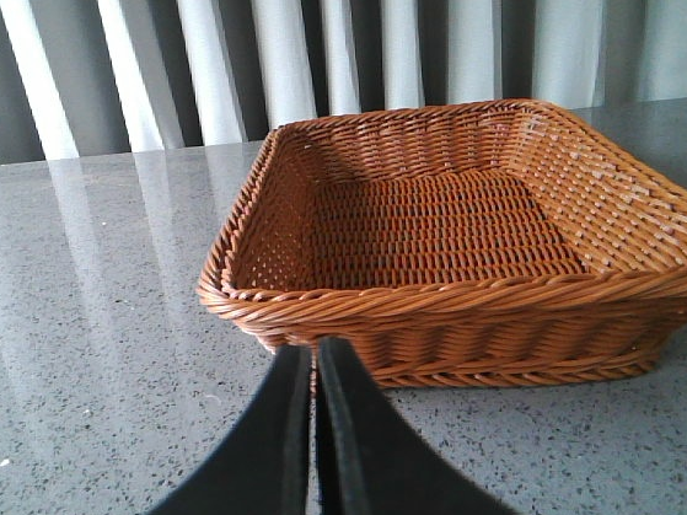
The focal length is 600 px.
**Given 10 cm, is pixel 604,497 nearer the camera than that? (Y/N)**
N

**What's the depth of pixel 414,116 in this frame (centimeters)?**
It's 53.0 cm away.

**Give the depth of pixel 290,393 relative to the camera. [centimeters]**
It's 9.1 cm away.

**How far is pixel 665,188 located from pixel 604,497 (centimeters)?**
Approximately 16.9 cm.

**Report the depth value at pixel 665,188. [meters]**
About 0.325 m.

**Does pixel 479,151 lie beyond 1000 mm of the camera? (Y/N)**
N

